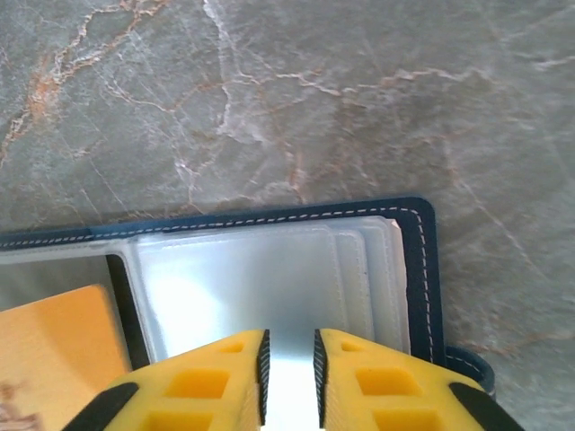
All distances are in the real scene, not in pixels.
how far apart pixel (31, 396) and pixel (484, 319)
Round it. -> 6 inches
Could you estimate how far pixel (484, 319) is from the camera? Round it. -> 4 inches
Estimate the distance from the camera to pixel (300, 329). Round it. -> 4 inches
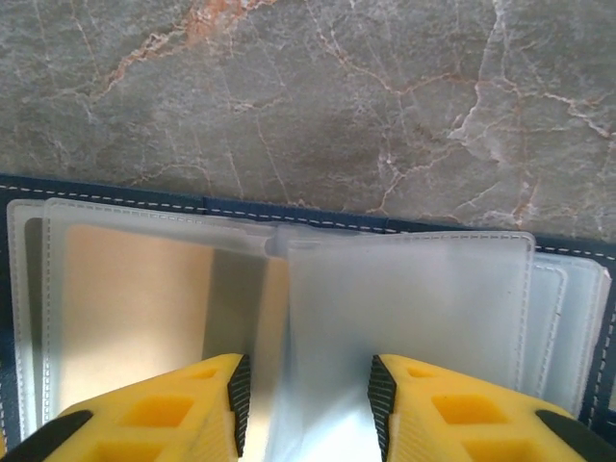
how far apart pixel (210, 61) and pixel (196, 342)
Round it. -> 3 inches
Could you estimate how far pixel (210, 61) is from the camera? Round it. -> 3 inches
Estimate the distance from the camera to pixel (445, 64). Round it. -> 3 inches
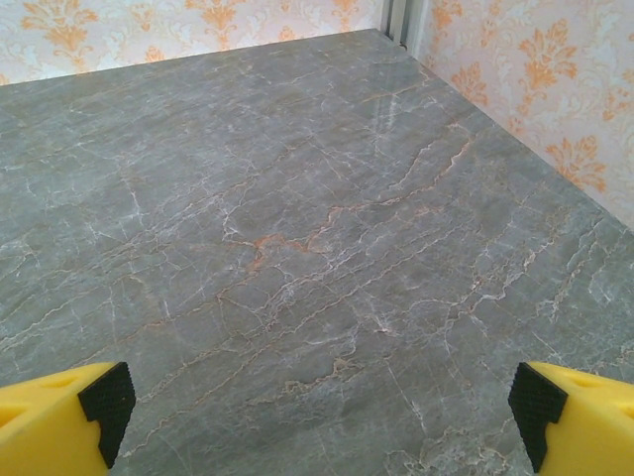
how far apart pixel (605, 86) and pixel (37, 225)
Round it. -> 15 inches
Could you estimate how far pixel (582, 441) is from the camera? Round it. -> 3 inches
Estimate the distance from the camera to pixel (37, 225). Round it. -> 9 inches
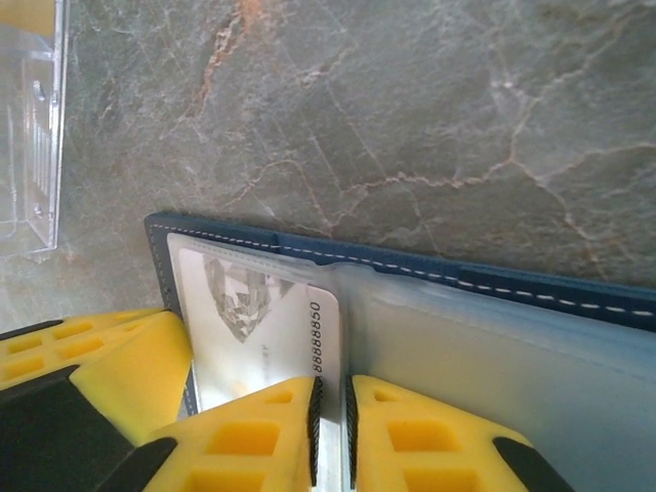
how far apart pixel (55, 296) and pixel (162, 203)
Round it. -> 5 inches
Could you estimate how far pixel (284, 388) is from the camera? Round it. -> 3 inches
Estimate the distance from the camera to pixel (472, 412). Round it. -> 3 inches
